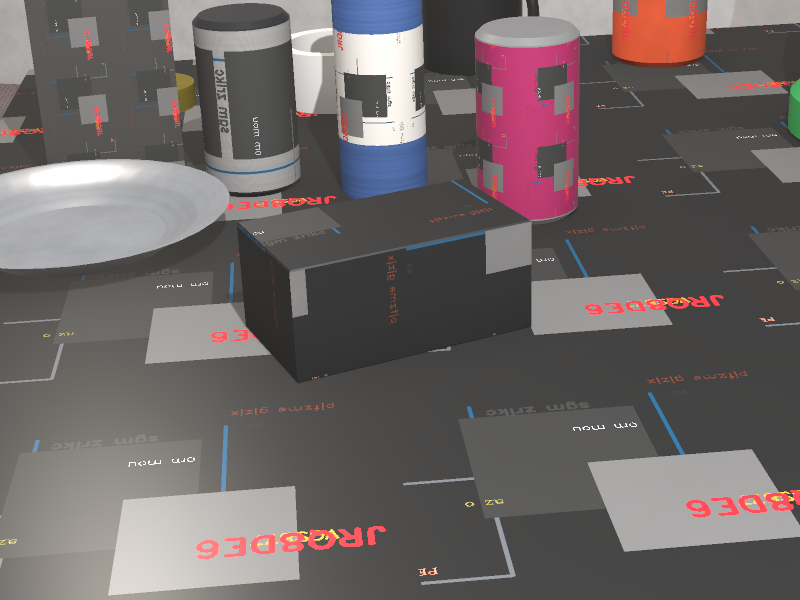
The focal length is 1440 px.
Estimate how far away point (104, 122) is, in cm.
102.5
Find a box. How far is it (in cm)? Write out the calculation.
Pixel: (385, 277)
Endpoints: (244, 307), (531, 251)
Size in the image = sqrt((531 - 244)**2 + (307 - 251)**2) = 292 px
Actual size ~ 15.9 cm
Distance = focal length * actual size / size in the image = 1440 * 15.9 / 292 = 78.4 cm
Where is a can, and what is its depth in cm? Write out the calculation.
Pixel: (247, 97)
Endpoints: (200, 104), (294, 95)
Size in the image = sqrt((294 - 200)**2 + (104 - 95)**2) = 94 px
Actual size ~ 6.4 cm
Distance = focal length * actual size / size in the image = 1440 * 6.4 / 94 = 98.0 cm
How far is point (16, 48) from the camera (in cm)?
443.8
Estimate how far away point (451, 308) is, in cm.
76.0
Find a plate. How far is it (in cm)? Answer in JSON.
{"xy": [100, 214], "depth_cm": 96.5}
